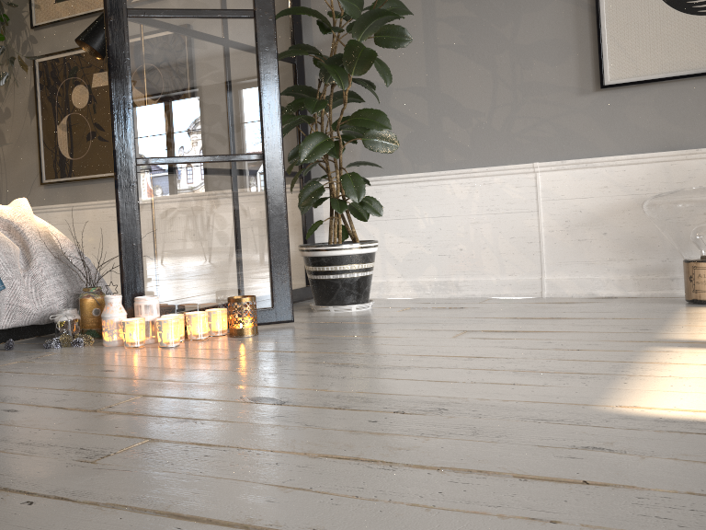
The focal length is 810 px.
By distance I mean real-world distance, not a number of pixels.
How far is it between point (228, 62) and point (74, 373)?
1.34 metres

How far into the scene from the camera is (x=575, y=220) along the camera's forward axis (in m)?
3.59

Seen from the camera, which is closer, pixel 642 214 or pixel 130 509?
pixel 130 509

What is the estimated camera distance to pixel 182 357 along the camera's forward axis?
8.34 feet

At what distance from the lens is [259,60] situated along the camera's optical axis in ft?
10.1

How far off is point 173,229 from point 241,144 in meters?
0.42

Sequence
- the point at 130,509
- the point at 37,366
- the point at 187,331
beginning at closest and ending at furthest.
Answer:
the point at 130,509 < the point at 37,366 < the point at 187,331

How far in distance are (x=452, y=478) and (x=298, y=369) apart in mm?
1014

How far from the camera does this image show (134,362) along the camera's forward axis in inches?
98.0

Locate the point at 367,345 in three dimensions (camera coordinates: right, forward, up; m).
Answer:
(0.04, 2.57, -0.25)

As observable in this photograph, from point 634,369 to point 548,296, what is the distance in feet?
5.50

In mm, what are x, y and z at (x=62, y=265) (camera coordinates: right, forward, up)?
(-1149, 3188, -2)

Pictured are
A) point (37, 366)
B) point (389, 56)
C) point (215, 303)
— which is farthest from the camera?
point (389, 56)

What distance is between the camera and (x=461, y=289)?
3.84m

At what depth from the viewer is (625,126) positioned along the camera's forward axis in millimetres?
3464

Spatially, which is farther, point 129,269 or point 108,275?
point 108,275

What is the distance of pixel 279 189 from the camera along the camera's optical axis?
3.13 metres

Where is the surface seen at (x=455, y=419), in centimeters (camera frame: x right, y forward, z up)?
(20, 161, -30)

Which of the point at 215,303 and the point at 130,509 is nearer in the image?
the point at 130,509

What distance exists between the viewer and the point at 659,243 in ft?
11.3

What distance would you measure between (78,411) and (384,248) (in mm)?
2332

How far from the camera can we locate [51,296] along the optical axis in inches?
121

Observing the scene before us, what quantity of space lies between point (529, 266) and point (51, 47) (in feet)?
10.7
